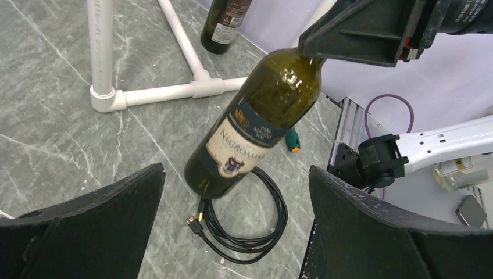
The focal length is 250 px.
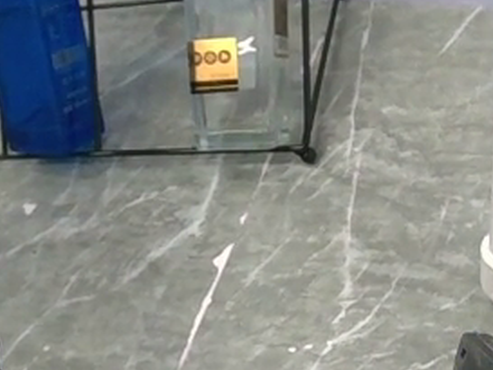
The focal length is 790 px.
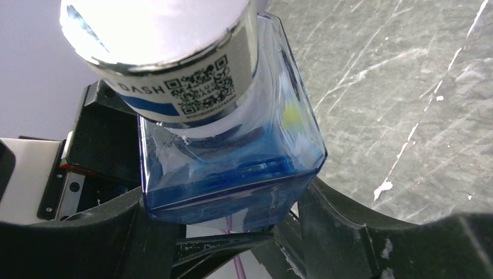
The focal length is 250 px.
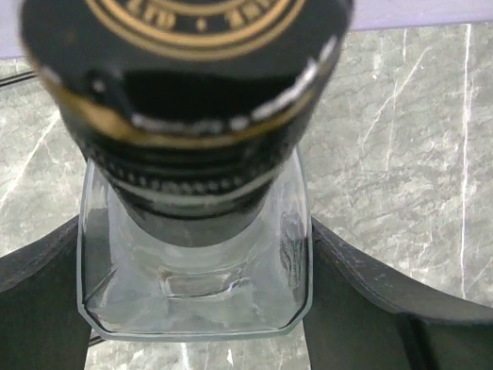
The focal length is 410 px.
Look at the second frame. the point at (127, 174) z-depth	63 cm
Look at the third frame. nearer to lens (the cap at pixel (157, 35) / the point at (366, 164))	the cap at pixel (157, 35)
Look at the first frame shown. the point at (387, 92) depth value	69 cm
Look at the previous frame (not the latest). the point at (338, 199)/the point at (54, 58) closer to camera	the point at (338, 199)
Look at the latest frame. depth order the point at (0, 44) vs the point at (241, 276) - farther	the point at (0, 44)
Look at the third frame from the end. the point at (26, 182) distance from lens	65 cm
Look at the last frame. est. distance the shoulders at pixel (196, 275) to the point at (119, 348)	20 cm
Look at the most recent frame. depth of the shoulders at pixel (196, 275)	13 cm
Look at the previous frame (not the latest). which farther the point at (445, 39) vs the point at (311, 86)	the point at (311, 86)
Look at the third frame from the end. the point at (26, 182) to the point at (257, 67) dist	23 cm
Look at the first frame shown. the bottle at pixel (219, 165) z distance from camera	30 cm
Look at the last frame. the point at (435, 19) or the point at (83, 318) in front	the point at (83, 318)
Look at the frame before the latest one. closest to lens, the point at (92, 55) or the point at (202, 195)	the point at (92, 55)
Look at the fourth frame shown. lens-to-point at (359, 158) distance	35 cm
